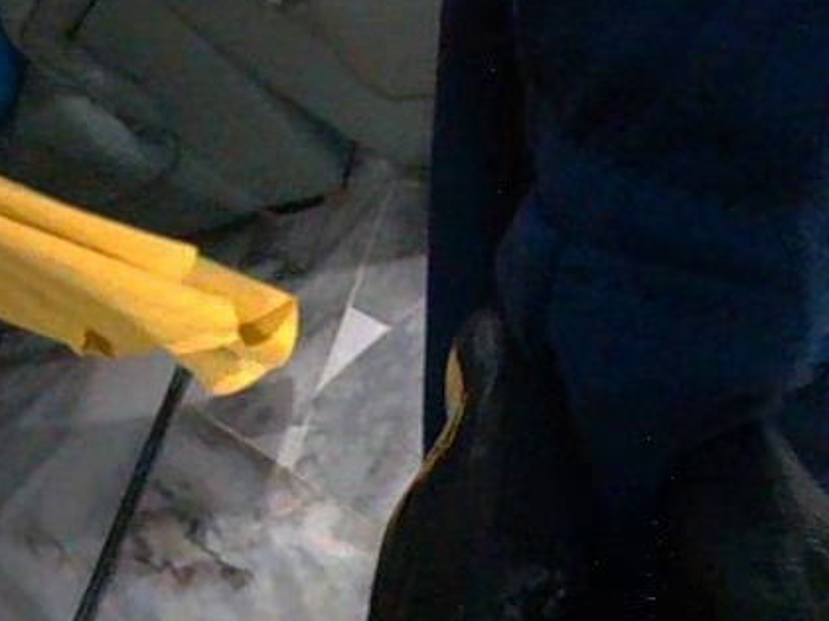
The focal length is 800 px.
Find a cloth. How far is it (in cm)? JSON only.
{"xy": [115, 290], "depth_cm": 72.9}
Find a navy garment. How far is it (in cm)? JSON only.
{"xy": [719, 38], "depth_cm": 6.2}
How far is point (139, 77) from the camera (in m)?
1.00
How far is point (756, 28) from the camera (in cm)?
6.2
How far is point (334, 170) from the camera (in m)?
1.18
